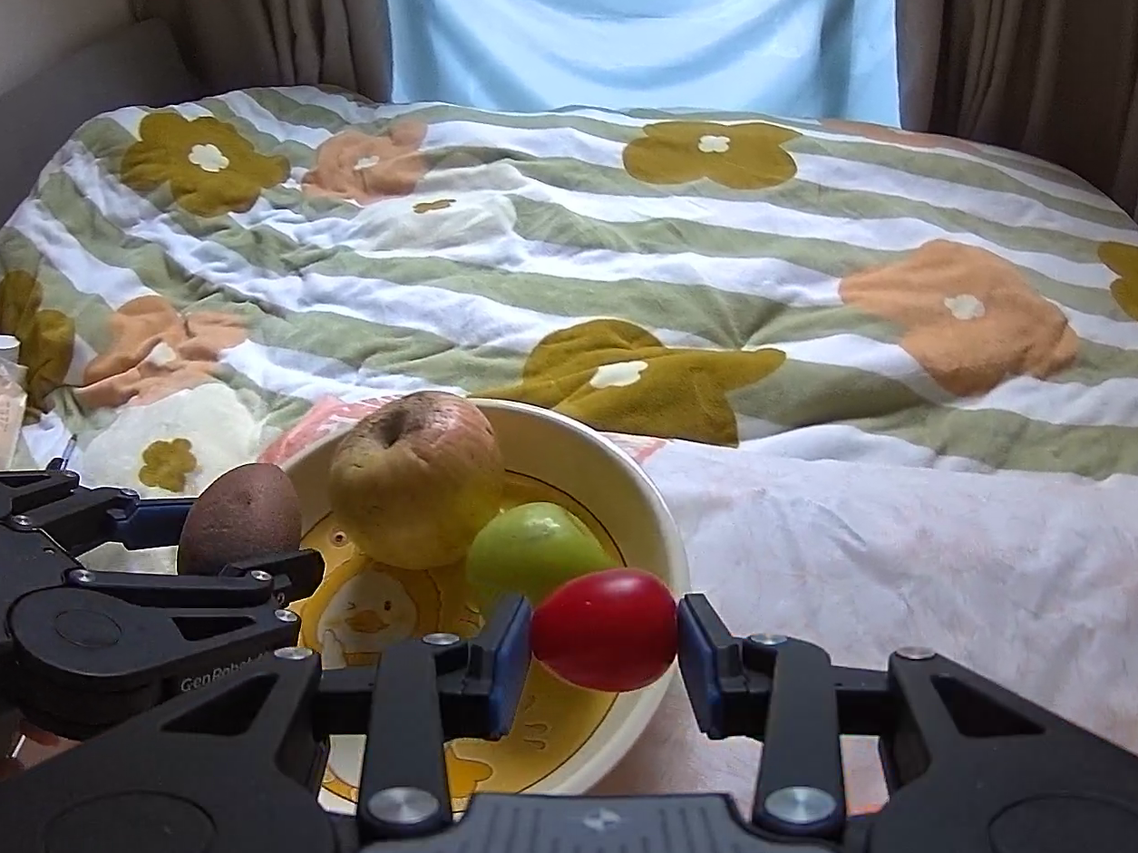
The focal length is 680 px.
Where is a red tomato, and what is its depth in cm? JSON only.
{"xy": [605, 629], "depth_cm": 13.3}
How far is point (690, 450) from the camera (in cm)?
34.2
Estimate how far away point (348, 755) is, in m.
0.198
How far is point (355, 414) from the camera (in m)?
0.350
